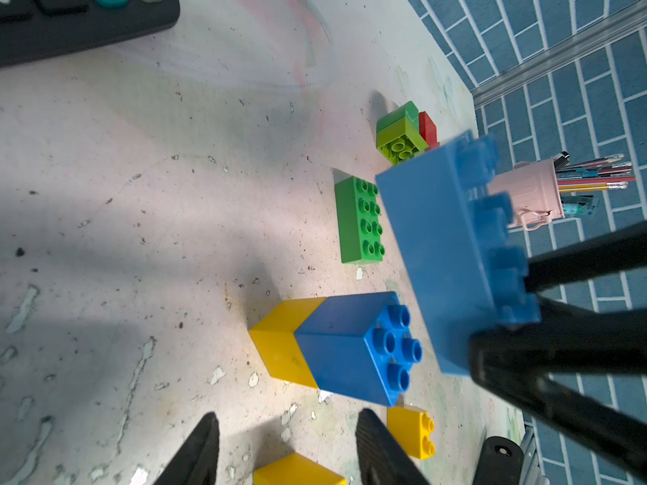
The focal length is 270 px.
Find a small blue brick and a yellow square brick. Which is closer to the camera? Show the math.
Small blue brick: pixel (360, 351), depth ≈ 10.2 cm
Yellow square brick: pixel (293, 470), depth ≈ 14.7 cm
Comparison: 10.2 < 14.7
Closer to the camera: small blue brick
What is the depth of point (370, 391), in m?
0.11
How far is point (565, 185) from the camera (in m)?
0.43
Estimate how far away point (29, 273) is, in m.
0.10
